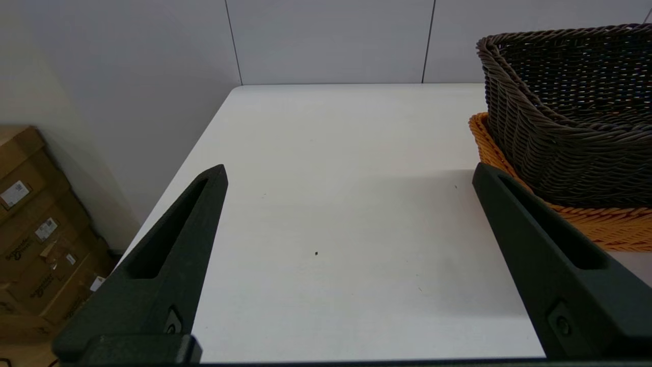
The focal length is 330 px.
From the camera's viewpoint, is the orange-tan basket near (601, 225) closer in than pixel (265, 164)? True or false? true
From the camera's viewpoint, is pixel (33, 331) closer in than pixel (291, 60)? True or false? false
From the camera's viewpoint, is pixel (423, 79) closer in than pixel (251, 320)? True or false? false
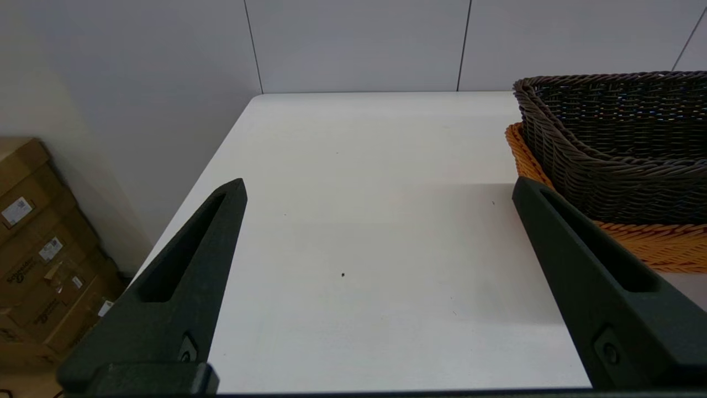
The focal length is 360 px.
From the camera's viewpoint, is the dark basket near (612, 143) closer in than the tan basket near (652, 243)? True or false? false
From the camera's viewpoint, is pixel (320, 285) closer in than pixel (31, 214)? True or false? true
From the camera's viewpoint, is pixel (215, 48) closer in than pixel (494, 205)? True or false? false
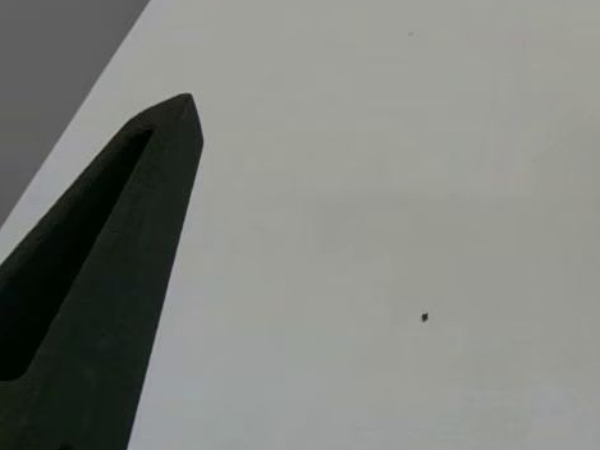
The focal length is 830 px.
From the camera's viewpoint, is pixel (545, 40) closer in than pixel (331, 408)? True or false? false
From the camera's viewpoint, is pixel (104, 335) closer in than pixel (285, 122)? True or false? true
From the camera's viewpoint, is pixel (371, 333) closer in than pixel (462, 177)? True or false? true
